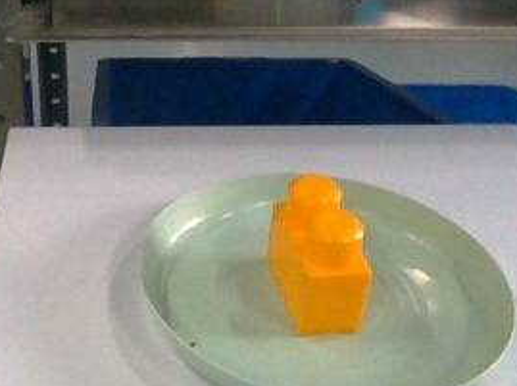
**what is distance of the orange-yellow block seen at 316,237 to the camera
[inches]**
Roughly 13.8 inches

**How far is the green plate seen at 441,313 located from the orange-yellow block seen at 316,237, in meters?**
Roughly 0.083 meters

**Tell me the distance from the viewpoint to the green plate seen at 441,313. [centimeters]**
Roughly 37.9 centimeters

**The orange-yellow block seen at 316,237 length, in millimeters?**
Roughly 76 millimeters

